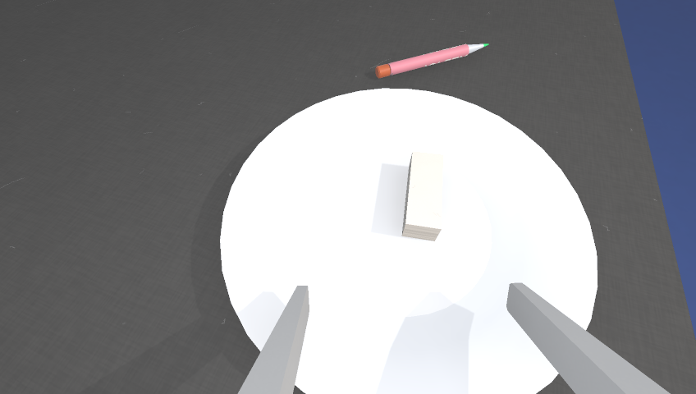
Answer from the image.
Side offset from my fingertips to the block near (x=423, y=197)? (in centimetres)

1.6cm to the right

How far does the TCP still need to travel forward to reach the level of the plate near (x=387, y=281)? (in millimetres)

25mm

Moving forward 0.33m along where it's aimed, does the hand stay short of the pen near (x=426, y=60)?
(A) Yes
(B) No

B

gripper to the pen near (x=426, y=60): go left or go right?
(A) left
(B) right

B

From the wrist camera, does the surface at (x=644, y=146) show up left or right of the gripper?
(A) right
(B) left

A

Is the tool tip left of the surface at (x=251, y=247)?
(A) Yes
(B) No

B

